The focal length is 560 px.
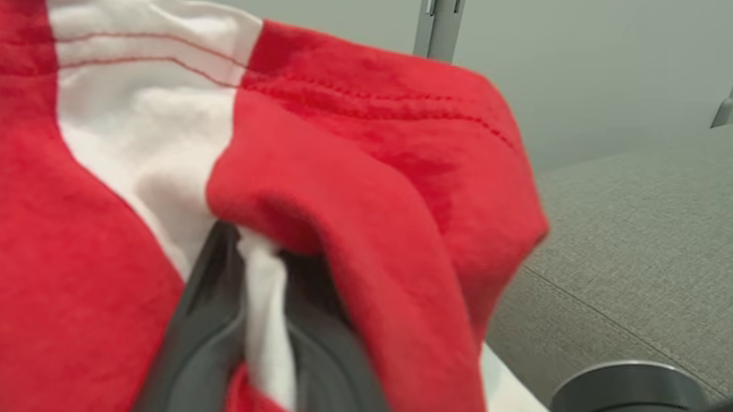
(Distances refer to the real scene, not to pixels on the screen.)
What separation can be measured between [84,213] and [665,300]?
18.08 inches

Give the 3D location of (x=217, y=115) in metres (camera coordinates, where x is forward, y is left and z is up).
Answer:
(0.103, 0.028, 0.018)

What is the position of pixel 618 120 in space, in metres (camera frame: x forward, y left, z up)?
(1.176, -0.474, 0.164)

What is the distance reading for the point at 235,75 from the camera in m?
0.112

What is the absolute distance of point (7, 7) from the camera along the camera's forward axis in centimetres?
8.6

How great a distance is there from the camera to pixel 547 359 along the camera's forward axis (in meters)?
0.467

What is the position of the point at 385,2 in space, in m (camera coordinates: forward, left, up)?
(0.699, -0.023, 0.251)

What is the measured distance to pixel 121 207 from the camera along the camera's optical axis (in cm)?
9.0

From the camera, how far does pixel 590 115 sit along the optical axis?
1.105 metres

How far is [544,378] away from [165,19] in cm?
43.6

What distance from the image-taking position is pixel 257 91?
11.4 centimetres

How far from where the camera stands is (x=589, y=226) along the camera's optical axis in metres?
0.526

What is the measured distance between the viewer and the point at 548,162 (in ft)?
3.612

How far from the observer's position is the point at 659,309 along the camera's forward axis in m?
0.451

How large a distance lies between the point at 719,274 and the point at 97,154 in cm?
49.7

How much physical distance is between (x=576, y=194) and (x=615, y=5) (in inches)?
21.64

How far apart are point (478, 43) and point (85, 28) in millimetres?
799
